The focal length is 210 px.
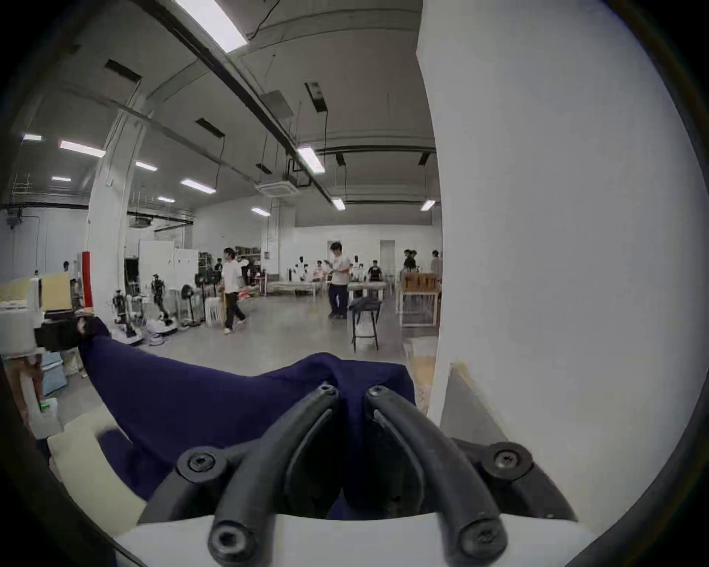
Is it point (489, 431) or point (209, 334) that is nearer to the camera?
point (489, 431)

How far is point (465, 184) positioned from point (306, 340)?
3.248 metres

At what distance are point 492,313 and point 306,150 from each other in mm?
4238

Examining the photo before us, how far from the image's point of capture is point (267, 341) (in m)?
3.260

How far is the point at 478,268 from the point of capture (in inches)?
26.07

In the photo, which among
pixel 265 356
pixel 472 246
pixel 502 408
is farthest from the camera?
pixel 265 356

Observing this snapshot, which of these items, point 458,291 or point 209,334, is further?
point 209,334

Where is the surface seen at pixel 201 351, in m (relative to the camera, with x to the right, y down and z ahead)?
(-2.396, 1.053, 2.627)

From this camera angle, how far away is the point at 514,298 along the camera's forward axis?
0.438 m

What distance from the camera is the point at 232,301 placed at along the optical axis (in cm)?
435.5

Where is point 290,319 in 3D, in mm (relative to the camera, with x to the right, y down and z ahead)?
(-1415, 794, 4496)

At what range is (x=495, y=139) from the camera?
0.442 metres

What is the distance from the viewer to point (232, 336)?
3.337 meters

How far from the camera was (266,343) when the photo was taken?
3.165 metres

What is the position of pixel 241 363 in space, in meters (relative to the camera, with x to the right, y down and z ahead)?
(-1.535, 1.070, 2.460)

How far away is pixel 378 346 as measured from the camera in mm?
3155

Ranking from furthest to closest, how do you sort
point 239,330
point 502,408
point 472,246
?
1. point 239,330
2. point 472,246
3. point 502,408

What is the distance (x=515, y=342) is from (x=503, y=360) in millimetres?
77

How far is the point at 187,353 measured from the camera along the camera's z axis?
2.489 metres

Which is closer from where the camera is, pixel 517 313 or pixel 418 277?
pixel 517 313

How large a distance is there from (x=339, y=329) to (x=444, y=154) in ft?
11.478

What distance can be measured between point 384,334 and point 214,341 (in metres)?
3.024

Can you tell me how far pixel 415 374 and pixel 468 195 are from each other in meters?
2.089
